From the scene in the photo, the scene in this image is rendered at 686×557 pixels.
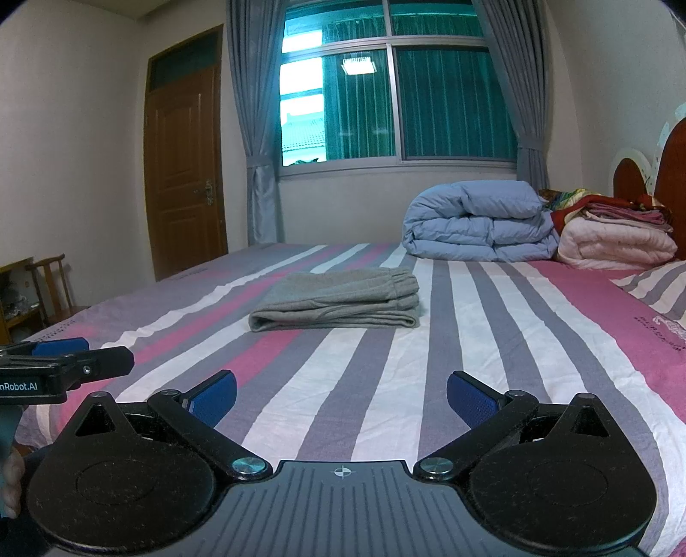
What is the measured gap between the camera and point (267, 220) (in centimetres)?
184.8

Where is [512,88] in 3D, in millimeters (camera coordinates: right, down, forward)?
(949, -1179, 1366)

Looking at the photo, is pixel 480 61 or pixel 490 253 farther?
pixel 480 61

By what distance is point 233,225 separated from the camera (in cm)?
201.5

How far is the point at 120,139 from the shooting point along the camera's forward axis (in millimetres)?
1754

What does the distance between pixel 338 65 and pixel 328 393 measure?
82.63 inches

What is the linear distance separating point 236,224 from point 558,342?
1994mm

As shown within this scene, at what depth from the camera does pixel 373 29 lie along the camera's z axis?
1.57m

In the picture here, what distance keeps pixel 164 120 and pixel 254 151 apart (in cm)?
92.5

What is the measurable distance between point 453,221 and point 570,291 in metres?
0.48

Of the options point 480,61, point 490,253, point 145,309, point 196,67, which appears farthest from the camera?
point 196,67

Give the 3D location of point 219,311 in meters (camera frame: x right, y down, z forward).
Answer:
(-0.265, 0.036, 0.634)

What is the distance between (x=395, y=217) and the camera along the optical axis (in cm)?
184.0

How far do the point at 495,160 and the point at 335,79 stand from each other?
1132 millimetres

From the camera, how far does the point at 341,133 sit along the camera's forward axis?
6.003 ft

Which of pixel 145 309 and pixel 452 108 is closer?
pixel 145 309

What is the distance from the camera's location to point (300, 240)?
78.04 inches

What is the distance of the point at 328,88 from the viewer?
1.75 m

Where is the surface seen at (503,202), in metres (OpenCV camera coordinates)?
(0.503, -0.292, 0.903)

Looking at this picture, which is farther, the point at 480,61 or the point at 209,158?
the point at 209,158

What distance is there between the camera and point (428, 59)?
1.56 m

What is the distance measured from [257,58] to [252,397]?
2064mm

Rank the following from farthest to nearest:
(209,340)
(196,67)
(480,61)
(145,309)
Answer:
(196,67), (480,61), (145,309), (209,340)
